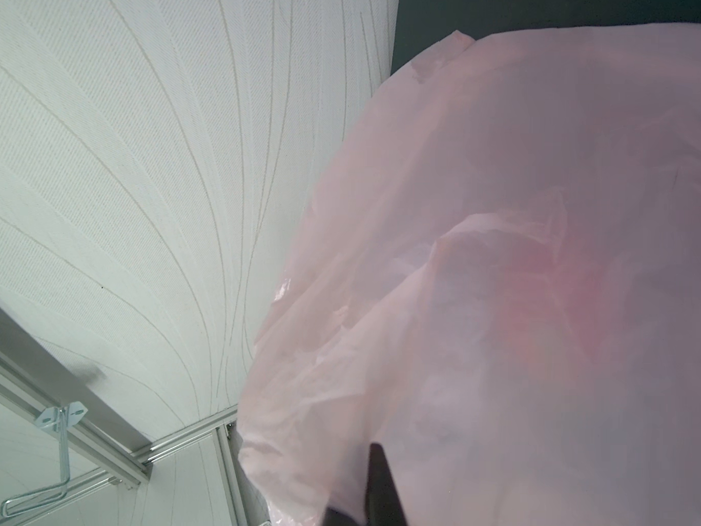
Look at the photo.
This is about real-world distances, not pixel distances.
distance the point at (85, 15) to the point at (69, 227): 21.9 centimeters
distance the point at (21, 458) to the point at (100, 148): 58.6 centimeters
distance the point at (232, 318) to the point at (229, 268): 12.7 centimeters
